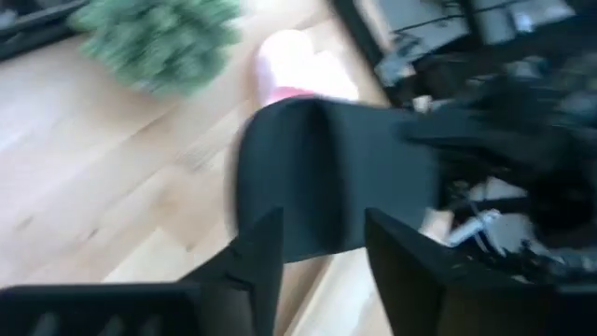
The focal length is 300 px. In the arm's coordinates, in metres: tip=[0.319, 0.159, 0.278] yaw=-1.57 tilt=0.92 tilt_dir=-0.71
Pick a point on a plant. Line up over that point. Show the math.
Plant: at (160, 38)
Going straight down, the gripper lands at: (137, 250)
Error right in the image: about -0.034 m, ignoring height (the point only appears right of the landing spot because of the viewpoint)
Error up in the image: about 0.171 m
Image right, in the arm's axes = (cos(yaw), sin(yaw)) = (cos(-1.57), sin(-1.57)) = (0.001, -1.000)
Image up, in the arm's axes = (-sin(yaw), cos(yaw)) = (1.000, 0.001)
Move = error right * image right + error up * image up = -0.034 * (0.001, -1.000) + 0.171 * (1.000, 0.001) = (0.171, 0.034) m
Goal = tip + move = (0.319, 0.159) + (0.171, 0.034) = (0.490, 0.193) m
Distance to move = sqrt(0.171^2 + 0.034^2) = 0.174 m
Lined up before the move (within 0.02 m)? 0.174 >= 0.02, so no
